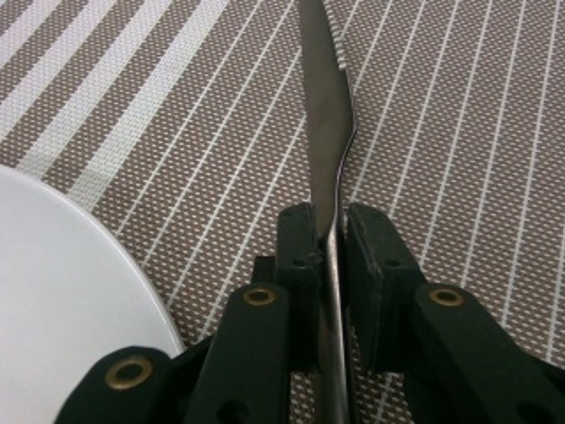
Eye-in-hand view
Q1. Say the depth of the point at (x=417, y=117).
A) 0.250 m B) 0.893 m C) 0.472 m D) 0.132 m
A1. D)

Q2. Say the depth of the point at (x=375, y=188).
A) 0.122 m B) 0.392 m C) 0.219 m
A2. A)

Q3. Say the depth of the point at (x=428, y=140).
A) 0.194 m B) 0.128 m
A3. B)

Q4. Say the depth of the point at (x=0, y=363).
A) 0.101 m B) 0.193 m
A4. A)

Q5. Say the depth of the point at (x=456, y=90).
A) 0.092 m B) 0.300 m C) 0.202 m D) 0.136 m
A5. D)

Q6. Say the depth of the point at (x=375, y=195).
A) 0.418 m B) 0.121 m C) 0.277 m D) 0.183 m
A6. B)

